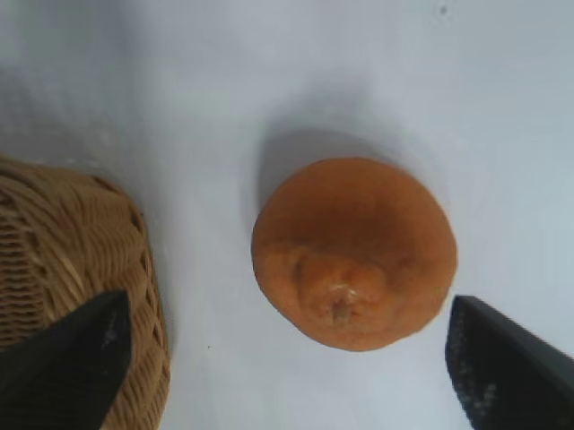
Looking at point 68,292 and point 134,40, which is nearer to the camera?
point 68,292

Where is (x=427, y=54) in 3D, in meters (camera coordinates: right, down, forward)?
(0.054, -0.064, 0.197)

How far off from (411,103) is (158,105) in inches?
4.73

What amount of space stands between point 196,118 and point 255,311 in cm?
10.4

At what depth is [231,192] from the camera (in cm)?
23.1

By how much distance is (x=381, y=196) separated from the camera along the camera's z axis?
0.18 m

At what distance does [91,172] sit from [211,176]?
0.07 meters

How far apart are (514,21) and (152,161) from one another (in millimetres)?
174

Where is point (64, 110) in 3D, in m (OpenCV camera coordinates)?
(-0.120, -0.048, 0.236)

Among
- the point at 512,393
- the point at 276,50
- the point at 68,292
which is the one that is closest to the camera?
the point at 512,393

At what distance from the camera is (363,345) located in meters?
0.17

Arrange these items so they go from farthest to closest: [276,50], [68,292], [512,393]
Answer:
[276,50] > [68,292] > [512,393]

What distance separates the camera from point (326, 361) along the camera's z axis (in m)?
0.24

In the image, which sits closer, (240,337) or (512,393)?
(512,393)

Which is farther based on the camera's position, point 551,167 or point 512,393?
point 551,167

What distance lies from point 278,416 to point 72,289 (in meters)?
0.15

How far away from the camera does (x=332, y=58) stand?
0.20 metres

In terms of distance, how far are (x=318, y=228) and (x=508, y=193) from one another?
93 millimetres

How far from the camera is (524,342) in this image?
0.312 ft

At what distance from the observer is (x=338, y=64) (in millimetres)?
205

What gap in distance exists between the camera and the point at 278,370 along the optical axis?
0.25m

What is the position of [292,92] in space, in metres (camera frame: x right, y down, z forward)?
(-0.002, -0.052, 0.212)

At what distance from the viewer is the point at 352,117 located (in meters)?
0.21
